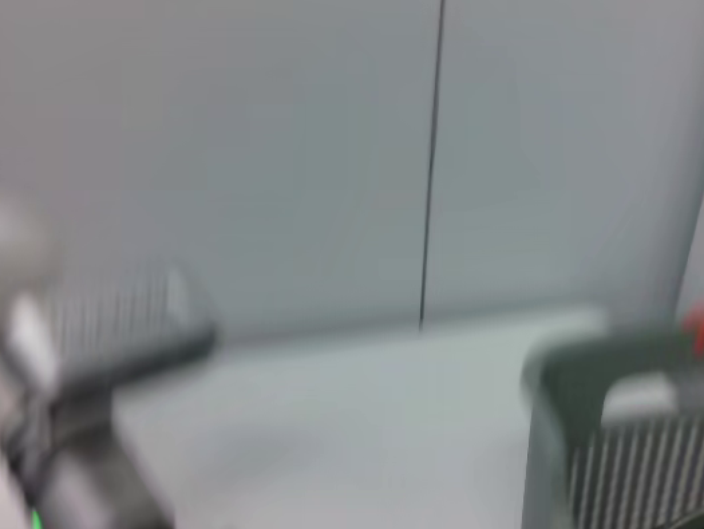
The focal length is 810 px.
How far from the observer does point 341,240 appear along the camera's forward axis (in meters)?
0.795

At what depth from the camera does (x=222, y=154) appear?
2.409 feet

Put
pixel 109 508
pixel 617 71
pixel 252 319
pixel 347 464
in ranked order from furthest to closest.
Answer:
pixel 252 319 → pixel 617 71 → pixel 347 464 → pixel 109 508

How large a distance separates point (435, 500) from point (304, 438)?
124 mm

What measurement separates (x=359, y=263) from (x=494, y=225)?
0.141 meters

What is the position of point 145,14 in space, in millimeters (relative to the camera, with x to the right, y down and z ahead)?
(-166, -201, 664)

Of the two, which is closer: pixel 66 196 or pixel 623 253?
pixel 66 196

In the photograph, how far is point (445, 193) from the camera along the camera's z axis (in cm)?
78.3

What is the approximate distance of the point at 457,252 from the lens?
817mm

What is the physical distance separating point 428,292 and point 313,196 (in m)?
0.165

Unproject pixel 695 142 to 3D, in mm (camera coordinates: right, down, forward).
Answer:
(332, -118, 775)

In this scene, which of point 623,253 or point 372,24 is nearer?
point 372,24

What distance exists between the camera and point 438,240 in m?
0.807

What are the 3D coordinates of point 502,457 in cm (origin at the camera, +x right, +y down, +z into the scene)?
(12.2, 15.7, 65.6)

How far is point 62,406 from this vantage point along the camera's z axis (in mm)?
424

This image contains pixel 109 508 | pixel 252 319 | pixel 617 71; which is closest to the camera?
pixel 109 508

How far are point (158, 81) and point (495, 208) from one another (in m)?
0.336

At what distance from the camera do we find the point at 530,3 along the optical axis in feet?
2.280

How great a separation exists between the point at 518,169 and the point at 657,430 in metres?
0.344

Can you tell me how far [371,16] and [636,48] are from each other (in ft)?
0.795

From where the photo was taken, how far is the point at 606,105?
2.459 ft

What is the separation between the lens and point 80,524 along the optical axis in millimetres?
391

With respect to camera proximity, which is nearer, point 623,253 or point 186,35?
point 186,35
